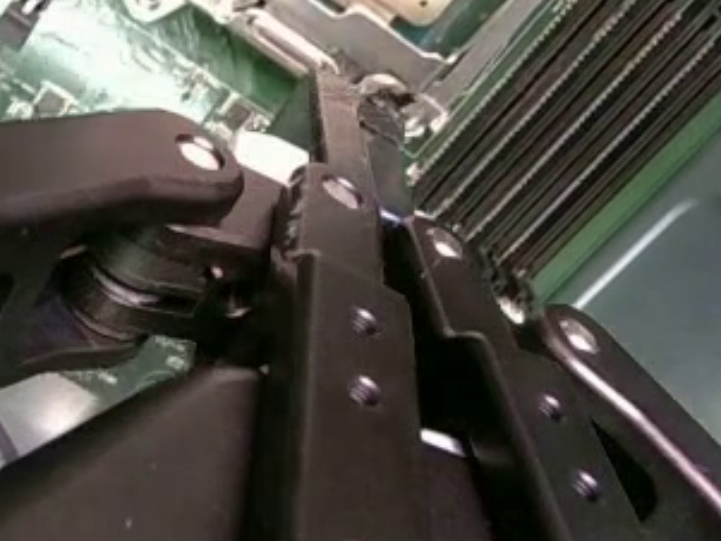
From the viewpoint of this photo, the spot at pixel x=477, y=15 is 197 mm away.
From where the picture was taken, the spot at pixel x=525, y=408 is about 97 mm away.
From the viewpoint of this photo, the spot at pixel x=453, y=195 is 217 mm away.
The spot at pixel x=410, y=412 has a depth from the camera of 87 mm.
